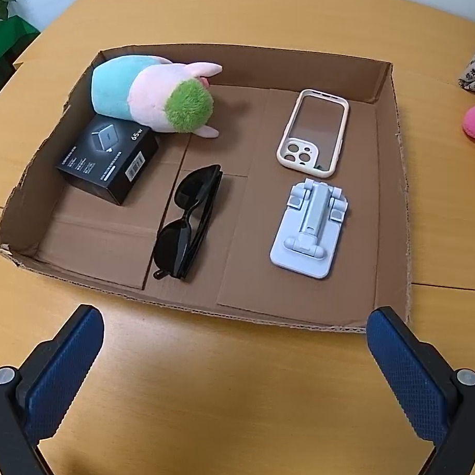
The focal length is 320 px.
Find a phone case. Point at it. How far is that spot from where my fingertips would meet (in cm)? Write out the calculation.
Where the fingertips would meet: at (240, 299), depth ≈ 12.9 cm
Phone case: at (313, 132), depth ≈ 42.6 cm
Ahead = object depth - fingertip depth = 42.6 - 12.9 = 29.7 cm
Right of the fingertips ≈ 10.4 cm
Down from the fingertips ≈ -14.6 cm
Distance = sqrt(ahead^2 + right^2 + down^2) = sqrt(29.7^2 + 10.4^2 + (-14.6)^2) = 34.7 cm
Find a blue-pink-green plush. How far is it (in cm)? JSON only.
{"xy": [151, 96], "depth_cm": 36.2}
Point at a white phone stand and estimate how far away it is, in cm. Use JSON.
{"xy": [310, 228], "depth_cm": 33.4}
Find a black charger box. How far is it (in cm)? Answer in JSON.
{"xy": [107, 158], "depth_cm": 37.1}
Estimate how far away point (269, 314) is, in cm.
32.0
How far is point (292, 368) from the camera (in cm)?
29.6
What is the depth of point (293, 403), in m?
0.278
